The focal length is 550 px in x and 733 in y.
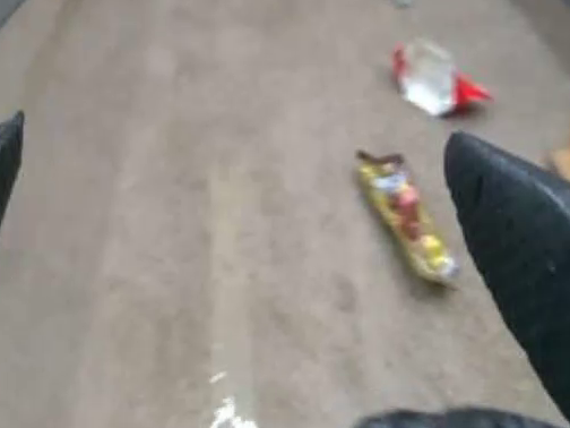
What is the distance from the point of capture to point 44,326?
1.927ft

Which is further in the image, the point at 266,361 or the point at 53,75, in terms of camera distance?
the point at 53,75

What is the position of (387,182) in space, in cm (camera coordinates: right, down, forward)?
(13.8, -3.4, 80.2)

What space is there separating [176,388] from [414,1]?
933mm

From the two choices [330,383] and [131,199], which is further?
[131,199]

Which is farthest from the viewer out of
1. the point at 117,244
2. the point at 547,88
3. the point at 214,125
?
the point at 547,88

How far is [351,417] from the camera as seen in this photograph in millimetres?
581

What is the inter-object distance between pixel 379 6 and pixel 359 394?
2.621ft

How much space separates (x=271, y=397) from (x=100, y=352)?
0.608ft

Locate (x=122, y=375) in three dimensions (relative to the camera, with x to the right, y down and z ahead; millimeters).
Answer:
(-170, 126, 567)

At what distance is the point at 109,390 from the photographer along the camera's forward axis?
21.87 inches

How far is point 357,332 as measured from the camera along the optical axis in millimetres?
649

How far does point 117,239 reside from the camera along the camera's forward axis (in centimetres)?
68.7

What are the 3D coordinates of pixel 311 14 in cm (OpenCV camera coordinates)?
(5.3, -31.8, 117.0)

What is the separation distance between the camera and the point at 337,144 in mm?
874

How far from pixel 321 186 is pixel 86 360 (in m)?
0.379

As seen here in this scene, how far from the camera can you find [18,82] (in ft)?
2.907

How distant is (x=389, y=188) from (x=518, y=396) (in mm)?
256

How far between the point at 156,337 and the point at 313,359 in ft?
0.560

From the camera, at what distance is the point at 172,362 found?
58.6 cm

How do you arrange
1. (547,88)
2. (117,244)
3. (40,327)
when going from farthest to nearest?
(547,88)
(117,244)
(40,327)

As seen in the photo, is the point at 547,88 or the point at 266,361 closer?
the point at 266,361

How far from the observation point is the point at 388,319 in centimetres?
66.4
